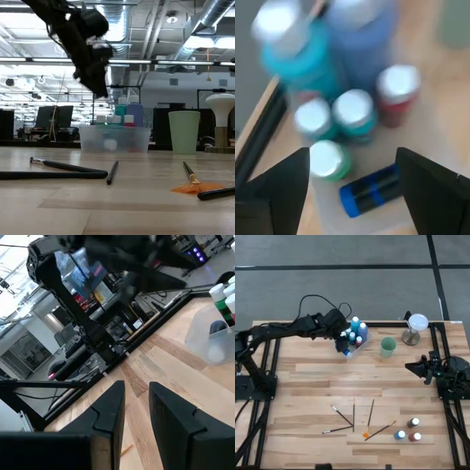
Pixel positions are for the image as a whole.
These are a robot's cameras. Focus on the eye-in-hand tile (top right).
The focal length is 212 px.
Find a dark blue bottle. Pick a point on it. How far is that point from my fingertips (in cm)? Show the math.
Where the fingertips would meet: pixel (357, 156), depth ≈ 11.0 cm
Dark blue bottle: pixel (370, 189), depth ≈ 21.0 cm
Ahead = object depth − fingertip depth = 21.0 − 11.0 = 10.0 cm
Right of the fingertips ≈ 2.3 cm
Down from the fingertips ≈ 5.1 cm
Total distance = √(ahead² + right² + down²) = √(10.0² + 2.3² + 5.1²) = 11.5 cm
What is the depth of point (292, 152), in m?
0.270
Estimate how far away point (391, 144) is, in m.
0.251
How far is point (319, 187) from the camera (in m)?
0.252
